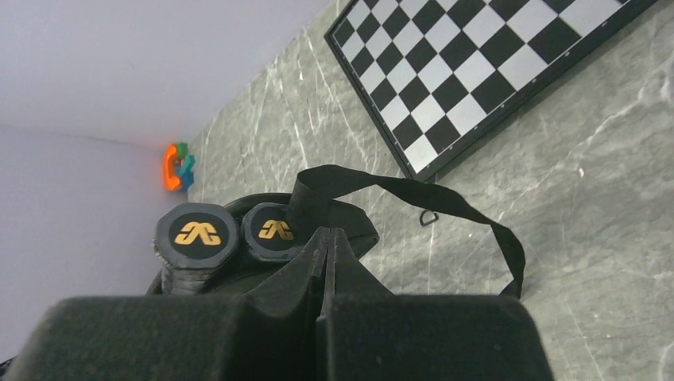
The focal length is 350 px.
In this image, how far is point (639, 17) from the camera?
0.314 meters

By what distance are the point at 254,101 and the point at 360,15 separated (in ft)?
1.039

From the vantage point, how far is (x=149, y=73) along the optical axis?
68.5 centimetres

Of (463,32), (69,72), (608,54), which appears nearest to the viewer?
(608,54)

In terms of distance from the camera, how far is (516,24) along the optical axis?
36.7cm

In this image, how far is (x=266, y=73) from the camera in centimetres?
72.0

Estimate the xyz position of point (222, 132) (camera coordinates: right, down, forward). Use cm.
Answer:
(-29.2, -13.7, 83.0)

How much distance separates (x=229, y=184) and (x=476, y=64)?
586 mm

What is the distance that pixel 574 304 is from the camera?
33.0 cm

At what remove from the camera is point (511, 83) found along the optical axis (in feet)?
1.201

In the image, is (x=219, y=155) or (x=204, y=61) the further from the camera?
(x=219, y=155)

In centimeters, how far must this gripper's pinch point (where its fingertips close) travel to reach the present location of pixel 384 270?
35.1

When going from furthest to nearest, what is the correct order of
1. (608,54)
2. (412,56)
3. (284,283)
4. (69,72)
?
(69,72)
(412,56)
(608,54)
(284,283)

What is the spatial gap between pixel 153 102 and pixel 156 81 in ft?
0.258

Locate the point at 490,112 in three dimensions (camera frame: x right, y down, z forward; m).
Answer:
(0.162, -0.084, 0.379)

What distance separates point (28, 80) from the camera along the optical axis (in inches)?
25.17

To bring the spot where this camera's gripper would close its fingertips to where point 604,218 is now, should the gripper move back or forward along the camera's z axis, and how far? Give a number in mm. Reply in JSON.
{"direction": "forward", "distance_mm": 170}

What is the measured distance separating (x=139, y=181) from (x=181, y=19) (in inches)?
19.61

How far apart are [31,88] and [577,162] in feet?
2.979

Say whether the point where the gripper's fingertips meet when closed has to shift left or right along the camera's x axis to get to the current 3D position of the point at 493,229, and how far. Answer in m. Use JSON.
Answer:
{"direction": "right", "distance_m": 0.170}

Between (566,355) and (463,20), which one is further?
(463,20)

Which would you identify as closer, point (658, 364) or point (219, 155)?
point (658, 364)

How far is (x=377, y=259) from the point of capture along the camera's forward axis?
49.0 cm

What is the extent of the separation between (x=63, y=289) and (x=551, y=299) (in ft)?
2.888

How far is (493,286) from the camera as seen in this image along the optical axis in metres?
0.381

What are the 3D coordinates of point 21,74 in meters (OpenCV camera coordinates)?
(-0.586, -0.209, 0.623)

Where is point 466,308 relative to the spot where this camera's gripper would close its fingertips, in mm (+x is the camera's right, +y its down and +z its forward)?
(17, -7, -117)
